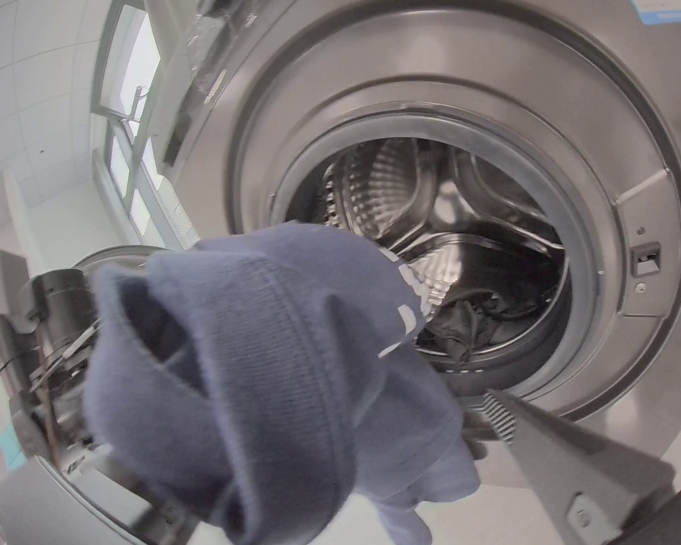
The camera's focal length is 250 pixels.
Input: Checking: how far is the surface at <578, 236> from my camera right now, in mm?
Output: The surface at <578, 236> sits about 110 mm away.
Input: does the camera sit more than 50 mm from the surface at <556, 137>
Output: yes
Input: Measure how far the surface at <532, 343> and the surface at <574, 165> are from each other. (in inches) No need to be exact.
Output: My estimate is 8 in.
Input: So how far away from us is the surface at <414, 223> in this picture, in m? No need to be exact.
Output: Maybe 0.47 m.
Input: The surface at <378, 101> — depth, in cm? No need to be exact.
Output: I'd estimate 14 cm.
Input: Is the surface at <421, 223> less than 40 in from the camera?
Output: yes
